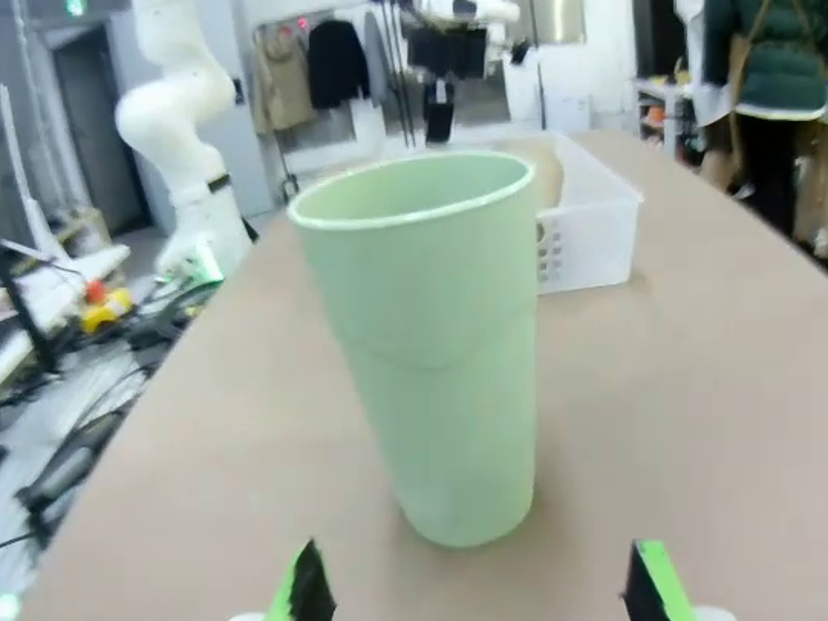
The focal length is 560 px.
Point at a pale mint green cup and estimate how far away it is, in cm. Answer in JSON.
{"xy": [418, 243], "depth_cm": 15.7}
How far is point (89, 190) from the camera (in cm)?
390.5
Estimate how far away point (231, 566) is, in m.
0.26
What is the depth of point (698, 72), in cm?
182.8
